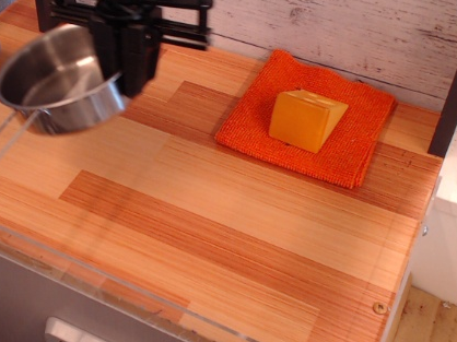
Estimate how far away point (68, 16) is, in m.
0.41
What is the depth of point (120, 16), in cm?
39.4
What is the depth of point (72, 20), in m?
0.41
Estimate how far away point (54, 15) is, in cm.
40.9
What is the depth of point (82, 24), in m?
0.40
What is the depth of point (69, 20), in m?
0.41
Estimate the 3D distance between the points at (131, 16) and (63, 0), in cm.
4.5
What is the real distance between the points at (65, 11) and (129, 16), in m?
0.04
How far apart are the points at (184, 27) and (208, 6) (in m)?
0.02
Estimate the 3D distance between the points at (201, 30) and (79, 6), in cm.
8.1
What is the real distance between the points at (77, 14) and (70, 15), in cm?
0.5
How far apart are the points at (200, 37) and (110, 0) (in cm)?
5.5
